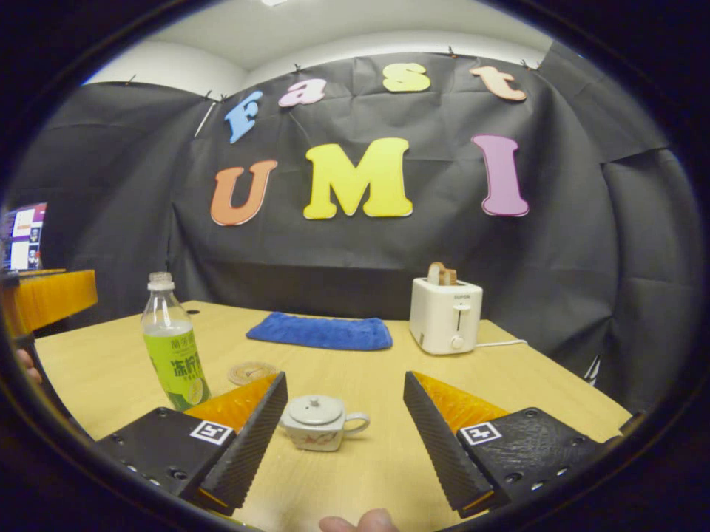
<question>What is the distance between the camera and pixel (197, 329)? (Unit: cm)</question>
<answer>Approx. 52 cm</answer>
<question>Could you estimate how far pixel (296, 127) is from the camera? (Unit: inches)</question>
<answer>Approx. 32 in</answer>
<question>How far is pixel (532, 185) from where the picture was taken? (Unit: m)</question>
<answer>Approx. 0.53 m</answer>
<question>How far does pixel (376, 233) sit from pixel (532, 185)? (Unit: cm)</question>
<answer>Approx. 54 cm</answer>
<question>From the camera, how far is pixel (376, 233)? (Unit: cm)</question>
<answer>Approx. 72 cm</answer>
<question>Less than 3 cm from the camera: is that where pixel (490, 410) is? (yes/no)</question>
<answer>No</answer>
